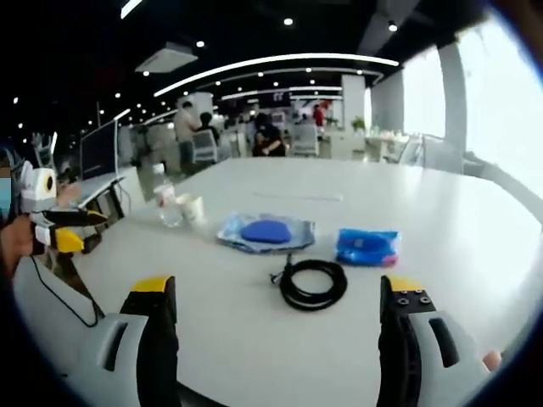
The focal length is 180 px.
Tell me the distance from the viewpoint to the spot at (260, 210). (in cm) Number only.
52.1
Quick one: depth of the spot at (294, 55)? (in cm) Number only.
304.3
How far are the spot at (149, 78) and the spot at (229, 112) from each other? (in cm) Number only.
232.5
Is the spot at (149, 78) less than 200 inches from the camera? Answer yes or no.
Yes.
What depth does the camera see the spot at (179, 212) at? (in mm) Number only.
445
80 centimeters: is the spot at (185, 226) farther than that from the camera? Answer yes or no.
No.
